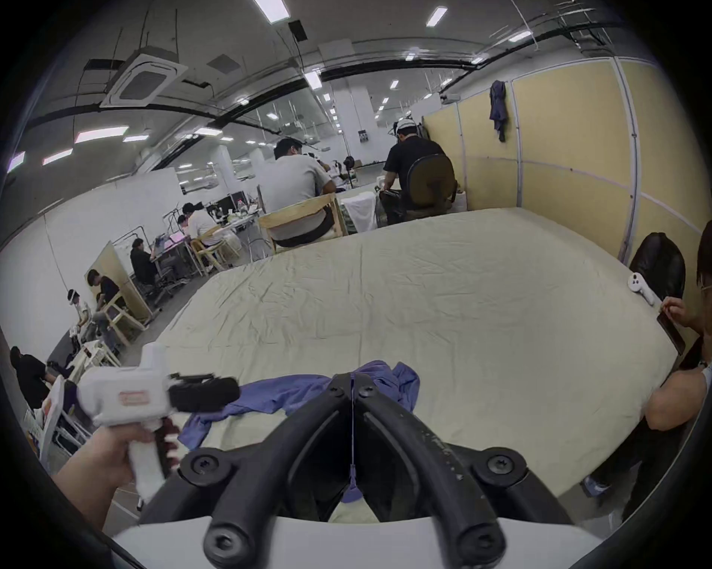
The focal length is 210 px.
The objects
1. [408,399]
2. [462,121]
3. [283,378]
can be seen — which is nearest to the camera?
[408,399]

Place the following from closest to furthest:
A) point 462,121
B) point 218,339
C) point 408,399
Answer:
point 408,399, point 218,339, point 462,121

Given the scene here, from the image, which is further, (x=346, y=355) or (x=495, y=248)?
(x=495, y=248)

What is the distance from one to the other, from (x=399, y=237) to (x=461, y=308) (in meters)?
0.55

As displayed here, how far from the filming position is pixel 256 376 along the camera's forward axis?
1.448ft

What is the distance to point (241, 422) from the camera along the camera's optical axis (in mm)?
339

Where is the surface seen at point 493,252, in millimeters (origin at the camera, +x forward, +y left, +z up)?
(651, -487, 112)

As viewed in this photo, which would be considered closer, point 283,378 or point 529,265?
point 283,378

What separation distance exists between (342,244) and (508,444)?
98.6 cm

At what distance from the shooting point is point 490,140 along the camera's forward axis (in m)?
1.12

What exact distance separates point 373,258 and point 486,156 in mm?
1350

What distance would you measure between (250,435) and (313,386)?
0.555 ft

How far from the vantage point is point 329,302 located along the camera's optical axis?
640mm

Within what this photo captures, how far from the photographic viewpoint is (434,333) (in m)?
0.44

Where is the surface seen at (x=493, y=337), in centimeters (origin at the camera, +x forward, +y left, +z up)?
(38.1, -29.0, -11.3)

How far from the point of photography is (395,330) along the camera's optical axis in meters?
0.48

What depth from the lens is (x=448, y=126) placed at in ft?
4.95

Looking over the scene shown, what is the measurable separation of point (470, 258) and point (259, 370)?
0.73 metres

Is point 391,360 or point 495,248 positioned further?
point 495,248

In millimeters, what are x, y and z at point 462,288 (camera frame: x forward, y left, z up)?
(538, -291, -12)

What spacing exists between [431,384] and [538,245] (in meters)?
0.71

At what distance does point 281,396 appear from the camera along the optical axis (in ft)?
1.20

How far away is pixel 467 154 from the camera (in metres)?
1.45
